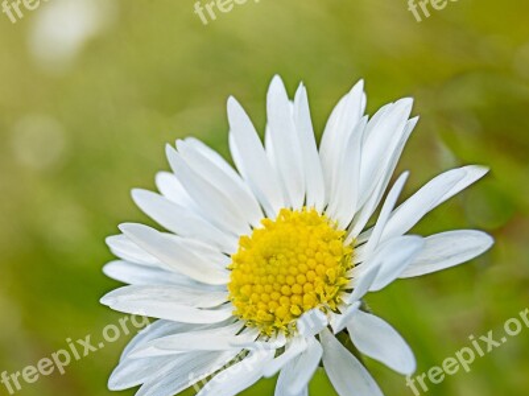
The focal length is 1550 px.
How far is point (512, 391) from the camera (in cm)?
13.6
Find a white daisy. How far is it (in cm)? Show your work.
Location: (279, 262)
Edge pixels: (112, 388), (416, 122)
Span in pixels = √((416 − 112)² + (388 − 122)²) = 404 px
Real span ≈ 2.4 cm
Depth = focal length × real span / span in pixels = 1550 × 2.4 / 404 = 9.2 cm
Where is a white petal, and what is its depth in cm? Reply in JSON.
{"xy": [285, 144], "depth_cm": 9.4}
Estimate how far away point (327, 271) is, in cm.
9.1
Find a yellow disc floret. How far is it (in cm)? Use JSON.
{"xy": [289, 269], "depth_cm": 9.2}
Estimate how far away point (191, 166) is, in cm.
9.6
